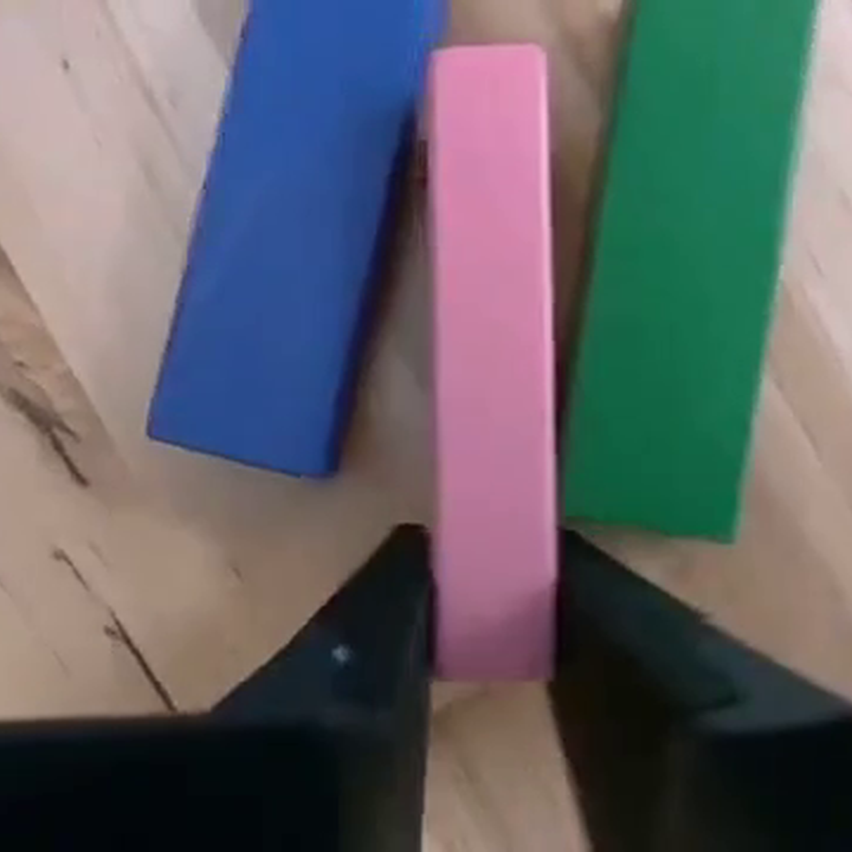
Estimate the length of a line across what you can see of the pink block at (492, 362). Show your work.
Real span ≈ 1.4 cm
Endpoints: (436, 363), (552, 361)
Apparent span = √((552 - 436)² + (363 - 361)²) = 116 px
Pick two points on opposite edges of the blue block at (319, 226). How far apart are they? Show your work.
Real span ≈ 2.5 cm
Endpoints: (202, 198), (386, 242)
Apparent span = √((386 - 202)² + (242 - 198)²) = 189 px
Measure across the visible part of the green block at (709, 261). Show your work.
Real span ≈ 2.3 cm
Endpoints: (592, 244), (776, 272)
Apparent span = √((776 - 592)² + (272 - 244)²) = 186 px
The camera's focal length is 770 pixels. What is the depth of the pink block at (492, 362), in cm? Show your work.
Distance from the camera = focal length × real span / apparent span = 770 × 1.4 / 116 = 9.3 cm
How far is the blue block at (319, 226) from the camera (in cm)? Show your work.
Distance from the camera = focal length × real span / apparent span = 770 × 2.5 / 189 = 10.2 cm
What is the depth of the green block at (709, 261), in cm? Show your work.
Distance from the camera = focal length × real span / apparent span = 770 × 2.3 / 186 = 9.5 cm
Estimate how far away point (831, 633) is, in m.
0.110
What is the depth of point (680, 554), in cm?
11.1
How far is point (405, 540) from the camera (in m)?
0.100
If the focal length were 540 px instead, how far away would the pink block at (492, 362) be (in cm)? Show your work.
Distance from the camera = focal length × real span / apparent span = 540 × 1.4 / 116 = 6.5 cm
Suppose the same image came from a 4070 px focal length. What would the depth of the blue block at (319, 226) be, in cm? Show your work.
Distance from the camera = focal length × real span / apparent span = 4070 × 2.5 / 189 = 53.8 cm
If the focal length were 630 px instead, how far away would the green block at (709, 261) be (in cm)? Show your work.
Distance from the camera = focal length × real span / apparent span = 630 × 2.3 / 186 = 7.8 cm
